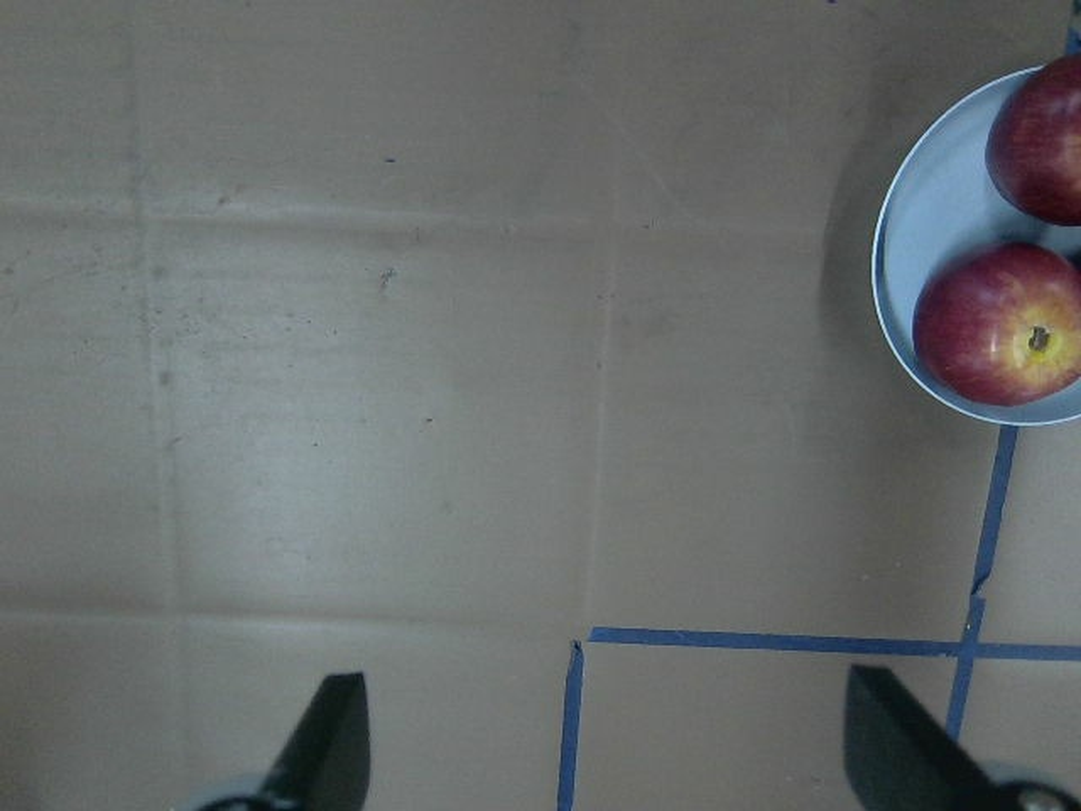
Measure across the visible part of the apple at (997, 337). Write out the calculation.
Real span ≈ 7.7 cm
Endpoints: (997, 244), (997, 404)
Span in pixels = 404 − 244 = 160 px
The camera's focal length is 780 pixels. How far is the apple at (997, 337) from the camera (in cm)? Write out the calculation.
Distance from the camera = focal length × real span ÷ span in pixels = 780 × 7.7 ÷ 160 = 37.5 cm
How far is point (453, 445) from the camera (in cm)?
44.3
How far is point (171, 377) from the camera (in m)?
0.434
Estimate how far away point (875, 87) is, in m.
0.401
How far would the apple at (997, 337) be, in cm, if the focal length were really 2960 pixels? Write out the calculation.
Distance from the camera = focal length × real span ÷ span in pixels = 2960 × 7.7 ÷ 160 = 142.4 cm
